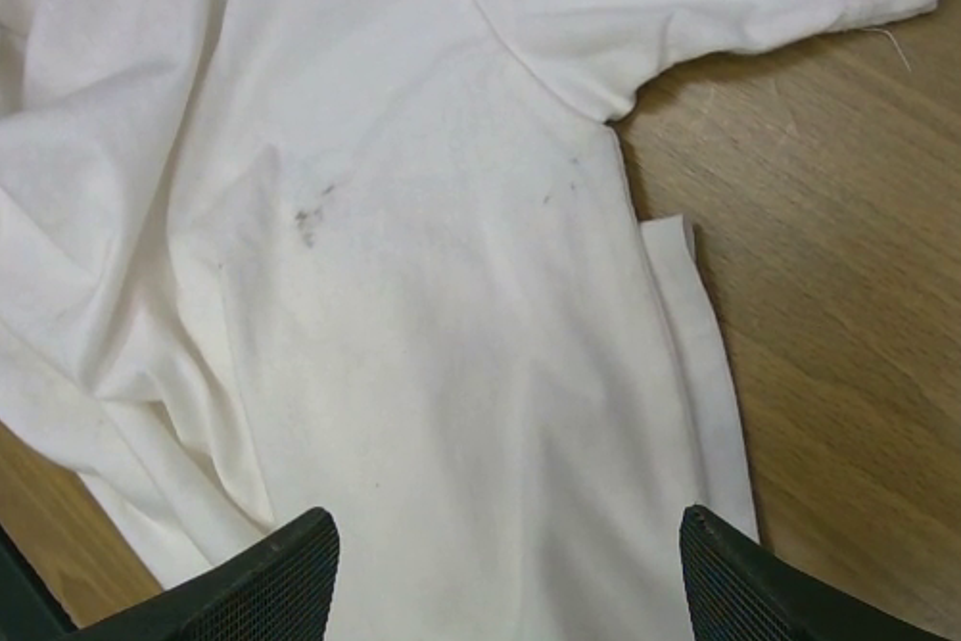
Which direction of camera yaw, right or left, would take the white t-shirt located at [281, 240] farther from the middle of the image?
right
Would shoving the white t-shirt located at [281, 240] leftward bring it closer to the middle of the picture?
no
